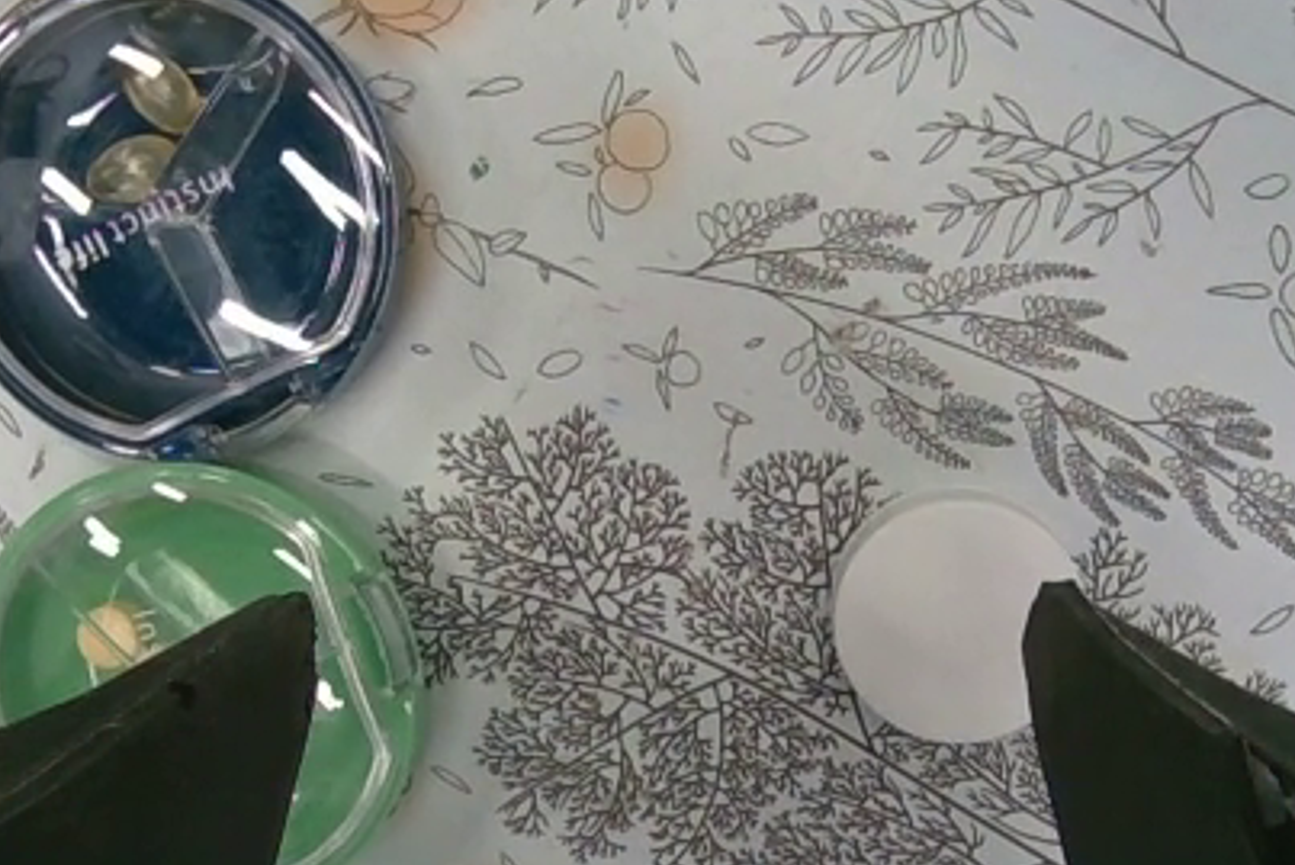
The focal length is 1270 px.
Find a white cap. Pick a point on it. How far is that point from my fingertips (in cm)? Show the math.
Where the fingertips would meet: at (670, 623), depth ≈ 14.9 cm
White cap: at (955, 615), depth ≈ 19.4 cm
Ahead = object depth − fingertip depth = 19.4 − 14.9 = 4.5 cm
Right of the fingertips ≈ 4.3 cm
Down from the fingertips ≈ 0.5 cm
Straight-line distance = √(ahead² + right² + down²) = √(4.5² + 4.3² + 0.5²) = 6.2 cm
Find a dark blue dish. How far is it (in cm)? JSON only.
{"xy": [168, 207], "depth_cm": 19.5}
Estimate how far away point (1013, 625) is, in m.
0.193
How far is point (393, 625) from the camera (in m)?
0.197
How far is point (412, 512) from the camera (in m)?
0.212
